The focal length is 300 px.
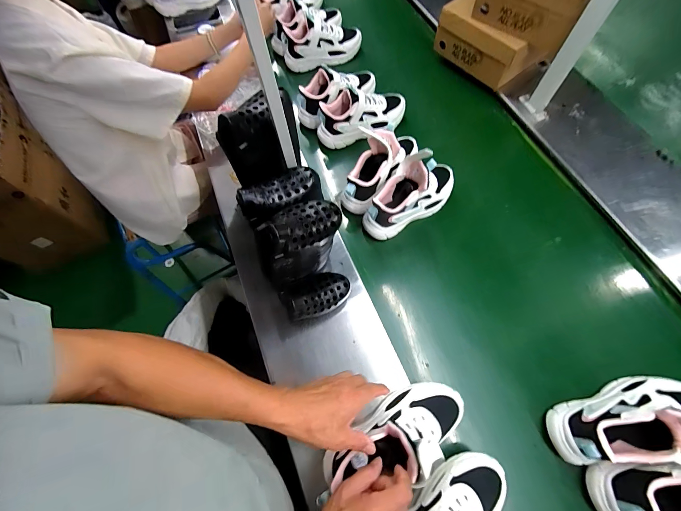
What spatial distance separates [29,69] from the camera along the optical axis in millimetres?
544

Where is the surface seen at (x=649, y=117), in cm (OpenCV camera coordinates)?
(172.7, -77.1, 167.7)

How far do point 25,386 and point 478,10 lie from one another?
1.031 meters

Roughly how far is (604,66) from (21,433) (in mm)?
2695

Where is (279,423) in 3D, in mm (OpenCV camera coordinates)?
(-72, 199, 355)

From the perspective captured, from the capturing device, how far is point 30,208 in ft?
4.022

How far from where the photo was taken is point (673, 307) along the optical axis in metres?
0.594

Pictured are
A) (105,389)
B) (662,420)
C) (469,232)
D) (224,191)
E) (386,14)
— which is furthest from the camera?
(386,14)

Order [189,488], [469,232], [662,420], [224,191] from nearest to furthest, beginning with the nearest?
1. [189,488]
2. [662,420]
3. [469,232]
4. [224,191]

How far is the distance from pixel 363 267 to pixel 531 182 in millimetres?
456

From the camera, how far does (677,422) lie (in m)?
0.443

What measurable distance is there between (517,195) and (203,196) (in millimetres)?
846

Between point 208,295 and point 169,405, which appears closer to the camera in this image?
point 169,405

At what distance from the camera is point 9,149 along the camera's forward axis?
1.217m

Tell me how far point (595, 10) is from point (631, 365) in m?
0.690

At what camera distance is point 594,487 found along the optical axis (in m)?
0.479

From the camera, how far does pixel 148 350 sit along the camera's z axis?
12.70 inches

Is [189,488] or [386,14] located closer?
[189,488]

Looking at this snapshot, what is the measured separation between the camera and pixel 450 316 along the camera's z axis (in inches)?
25.42

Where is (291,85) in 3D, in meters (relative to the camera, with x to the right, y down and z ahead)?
(-0.156, -0.538, 0.953)

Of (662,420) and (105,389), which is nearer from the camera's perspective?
(105,389)

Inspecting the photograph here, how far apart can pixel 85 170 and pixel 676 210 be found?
1344 millimetres

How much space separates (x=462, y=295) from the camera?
65.8 centimetres
